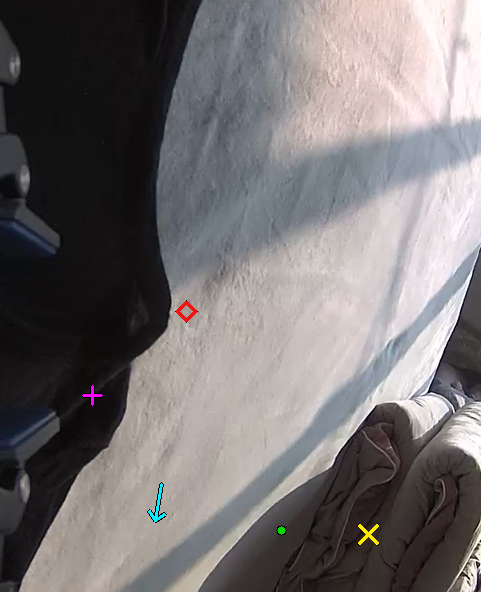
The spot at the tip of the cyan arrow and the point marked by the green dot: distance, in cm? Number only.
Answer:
37.5
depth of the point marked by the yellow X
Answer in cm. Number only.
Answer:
80.2
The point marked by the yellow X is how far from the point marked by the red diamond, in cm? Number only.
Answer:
67.9
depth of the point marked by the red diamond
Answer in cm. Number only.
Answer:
30.7
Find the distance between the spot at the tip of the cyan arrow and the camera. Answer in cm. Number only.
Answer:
37.6
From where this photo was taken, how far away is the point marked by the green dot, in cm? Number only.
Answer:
69.1
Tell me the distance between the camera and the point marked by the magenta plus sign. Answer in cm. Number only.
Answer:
25.4
